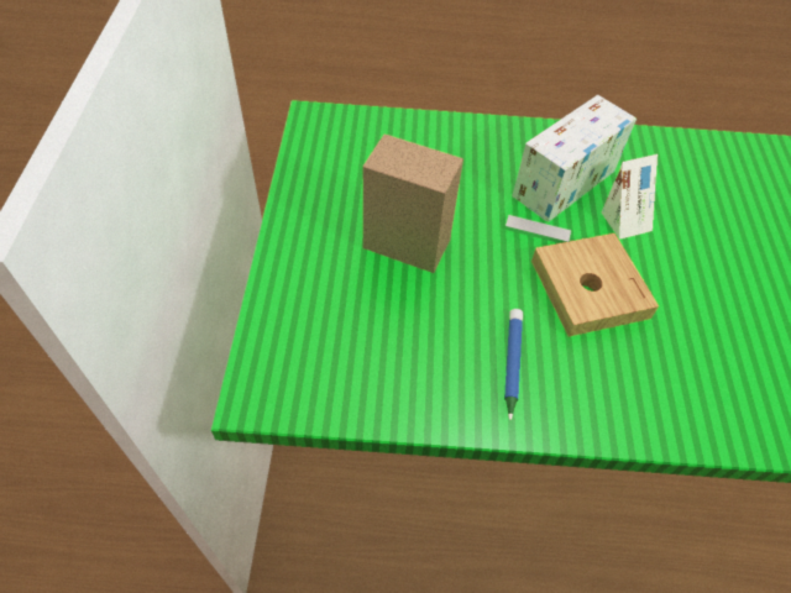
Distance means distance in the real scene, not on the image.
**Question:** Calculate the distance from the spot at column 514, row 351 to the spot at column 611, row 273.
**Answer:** ~6.5 inches

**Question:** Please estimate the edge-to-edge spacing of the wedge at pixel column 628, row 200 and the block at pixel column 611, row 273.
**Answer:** ~0.9 inches

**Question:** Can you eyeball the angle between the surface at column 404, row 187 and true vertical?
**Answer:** ~1°

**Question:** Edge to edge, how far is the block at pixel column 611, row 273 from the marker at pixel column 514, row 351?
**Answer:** ~1.7 inches

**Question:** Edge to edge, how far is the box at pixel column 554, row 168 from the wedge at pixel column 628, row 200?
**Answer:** ~1.4 inches

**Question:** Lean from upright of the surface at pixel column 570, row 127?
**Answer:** ~90°

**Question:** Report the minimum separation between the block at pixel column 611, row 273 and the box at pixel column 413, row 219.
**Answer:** ~4.2 inches

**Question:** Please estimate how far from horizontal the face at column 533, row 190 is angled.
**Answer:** ~90°

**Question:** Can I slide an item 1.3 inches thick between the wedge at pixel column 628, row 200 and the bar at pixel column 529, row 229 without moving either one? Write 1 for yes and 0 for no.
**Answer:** 1

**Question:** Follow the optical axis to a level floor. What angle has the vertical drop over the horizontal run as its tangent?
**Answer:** ~54°

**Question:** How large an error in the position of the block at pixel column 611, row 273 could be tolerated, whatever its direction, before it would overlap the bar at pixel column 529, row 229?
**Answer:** ~0.6 inches

